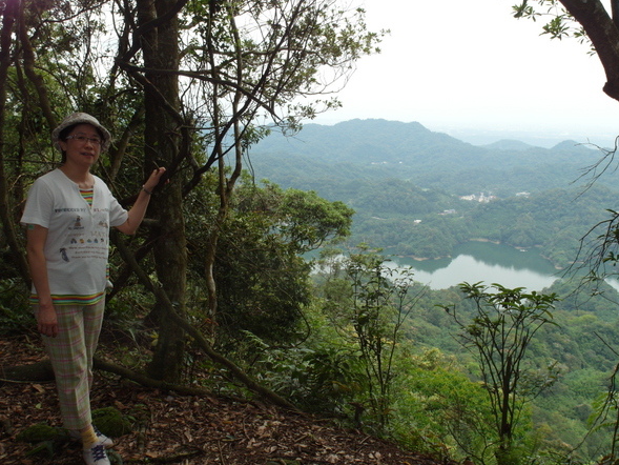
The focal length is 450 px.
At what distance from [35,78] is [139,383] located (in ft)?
5.85

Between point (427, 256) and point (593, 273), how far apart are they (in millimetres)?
40385

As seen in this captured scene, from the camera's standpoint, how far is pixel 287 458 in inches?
86.6

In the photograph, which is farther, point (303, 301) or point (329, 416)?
point (303, 301)

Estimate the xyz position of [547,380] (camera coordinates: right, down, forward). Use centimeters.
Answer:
(197, 122, 371)

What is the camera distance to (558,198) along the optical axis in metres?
42.8

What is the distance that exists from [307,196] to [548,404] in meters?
10.8

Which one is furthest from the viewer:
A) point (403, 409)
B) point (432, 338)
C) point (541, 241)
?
point (541, 241)

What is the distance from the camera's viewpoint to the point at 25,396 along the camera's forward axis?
2.44 metres

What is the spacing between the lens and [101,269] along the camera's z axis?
184cm

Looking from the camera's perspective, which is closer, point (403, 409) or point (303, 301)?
point (403, 409)

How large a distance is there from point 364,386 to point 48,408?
1.89 m

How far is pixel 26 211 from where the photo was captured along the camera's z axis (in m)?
1.65

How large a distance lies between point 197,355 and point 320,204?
405 inches

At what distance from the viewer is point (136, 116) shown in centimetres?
350

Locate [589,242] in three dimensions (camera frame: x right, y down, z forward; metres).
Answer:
(1.34, 0.05, 2.13)

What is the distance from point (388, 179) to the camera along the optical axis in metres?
55.0

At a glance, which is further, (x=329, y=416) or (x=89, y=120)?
(x=329, y=416)

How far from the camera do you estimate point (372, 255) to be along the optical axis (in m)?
4.42

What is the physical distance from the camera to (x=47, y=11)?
3677mm

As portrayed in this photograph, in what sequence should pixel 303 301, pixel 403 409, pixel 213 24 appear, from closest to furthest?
pixel 213 24
pixel 403 409
pixel 303 301

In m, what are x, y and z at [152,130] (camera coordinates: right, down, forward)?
(-0.87, -0.57, 2.55)

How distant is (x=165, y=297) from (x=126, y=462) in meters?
0.79
